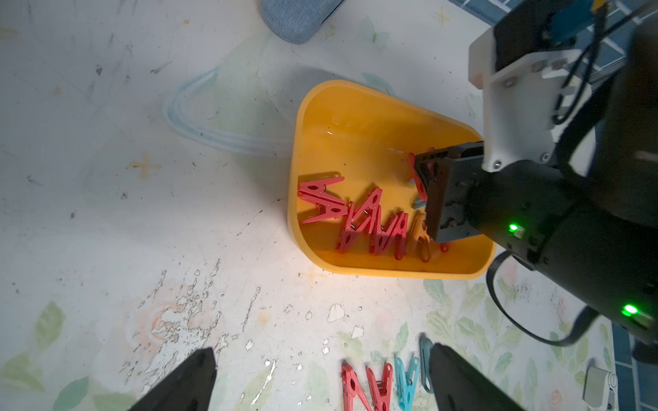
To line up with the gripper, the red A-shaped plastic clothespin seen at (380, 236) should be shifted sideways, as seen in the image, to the left.
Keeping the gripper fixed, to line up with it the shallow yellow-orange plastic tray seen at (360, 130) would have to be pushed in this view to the left.
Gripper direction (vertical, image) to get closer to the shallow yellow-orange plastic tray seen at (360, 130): up.
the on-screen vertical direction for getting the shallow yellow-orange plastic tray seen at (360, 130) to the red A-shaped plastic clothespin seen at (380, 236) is down
